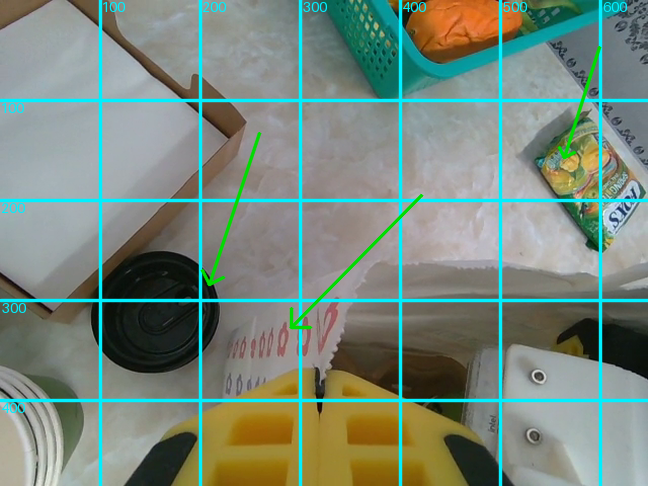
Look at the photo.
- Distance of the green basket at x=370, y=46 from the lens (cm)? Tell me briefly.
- Its depth is about 41.0 cm.
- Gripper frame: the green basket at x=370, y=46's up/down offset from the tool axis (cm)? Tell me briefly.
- The green basket at x=370, y=46 is 7.8 cm up.
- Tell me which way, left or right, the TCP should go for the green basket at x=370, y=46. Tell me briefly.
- Going by the photo, right.
